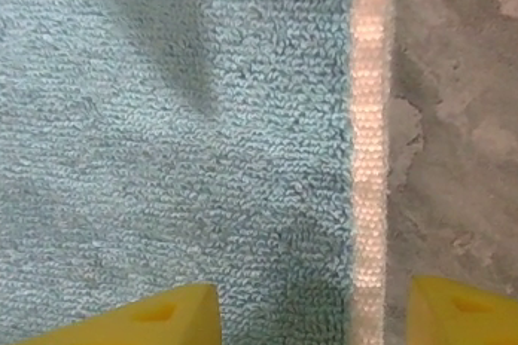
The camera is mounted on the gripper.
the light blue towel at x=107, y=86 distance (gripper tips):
5.5 cm.
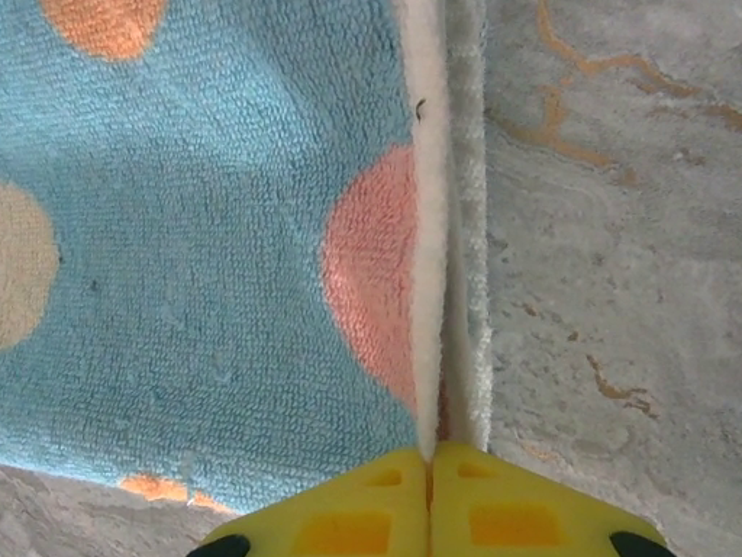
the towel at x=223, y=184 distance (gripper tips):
6.7 cm.
